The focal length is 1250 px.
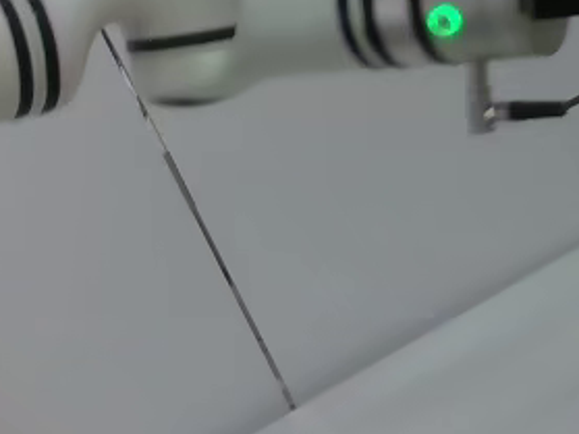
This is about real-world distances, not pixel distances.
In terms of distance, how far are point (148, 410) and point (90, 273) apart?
0.357 feet

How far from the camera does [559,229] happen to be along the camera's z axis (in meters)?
0.998

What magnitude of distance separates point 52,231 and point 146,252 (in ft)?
0.216

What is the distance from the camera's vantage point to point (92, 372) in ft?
3.057

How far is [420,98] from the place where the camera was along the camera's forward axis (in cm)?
96.5

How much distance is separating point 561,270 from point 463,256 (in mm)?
78

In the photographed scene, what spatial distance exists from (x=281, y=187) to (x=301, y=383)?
14.9 cm

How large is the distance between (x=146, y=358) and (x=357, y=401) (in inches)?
6.30

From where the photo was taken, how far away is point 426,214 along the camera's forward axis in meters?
0.975

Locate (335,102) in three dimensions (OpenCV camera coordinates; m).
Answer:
(0.034, -0.086, 0.952)

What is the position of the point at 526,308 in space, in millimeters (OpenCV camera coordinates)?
(173, 68, 912)

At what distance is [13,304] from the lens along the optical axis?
36.09 inches

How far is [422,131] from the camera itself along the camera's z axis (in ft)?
3.176

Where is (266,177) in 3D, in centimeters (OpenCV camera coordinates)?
(-1.7, -3.0, 94.7)

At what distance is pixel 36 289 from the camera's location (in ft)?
3.016

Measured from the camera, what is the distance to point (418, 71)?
0.963 metres

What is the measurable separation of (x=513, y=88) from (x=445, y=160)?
81mm

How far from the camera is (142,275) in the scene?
3.062 ft
